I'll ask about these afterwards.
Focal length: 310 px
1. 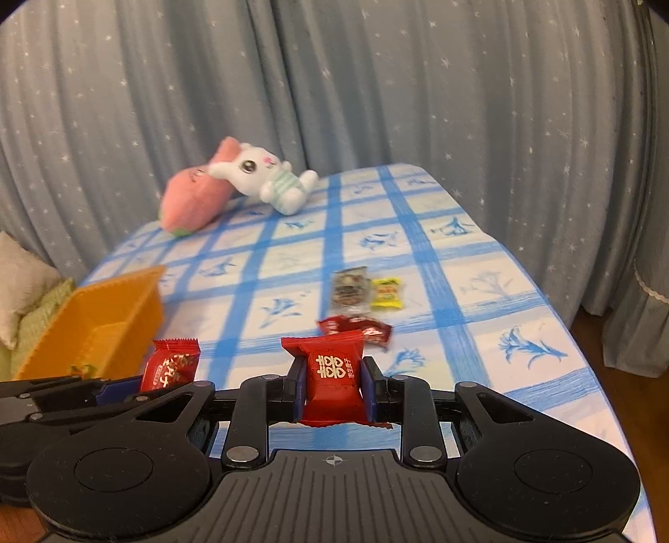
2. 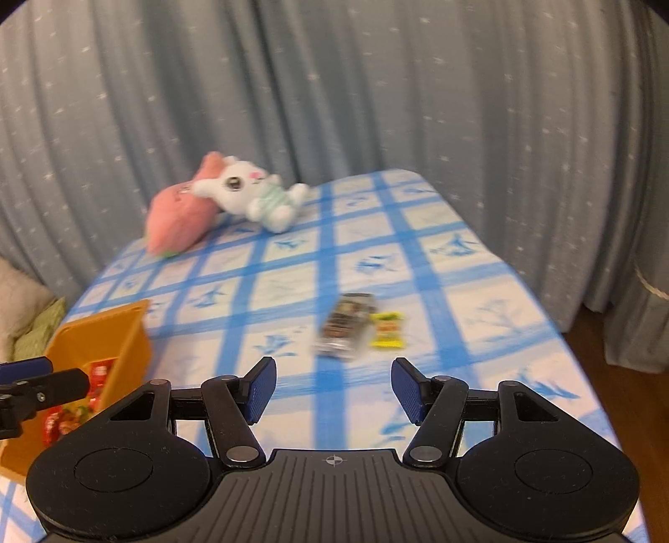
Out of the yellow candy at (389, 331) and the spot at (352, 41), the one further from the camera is the spot at (352, 41).
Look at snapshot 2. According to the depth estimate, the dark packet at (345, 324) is 31 cm from the camera.
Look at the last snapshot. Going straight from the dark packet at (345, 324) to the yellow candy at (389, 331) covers 4 cm.
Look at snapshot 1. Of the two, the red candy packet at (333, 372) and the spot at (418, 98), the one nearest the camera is the red candy packet at (333, 372).
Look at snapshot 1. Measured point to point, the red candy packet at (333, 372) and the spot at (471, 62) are 83 cm apart.
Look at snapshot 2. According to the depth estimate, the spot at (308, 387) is 28 cm from the camera.
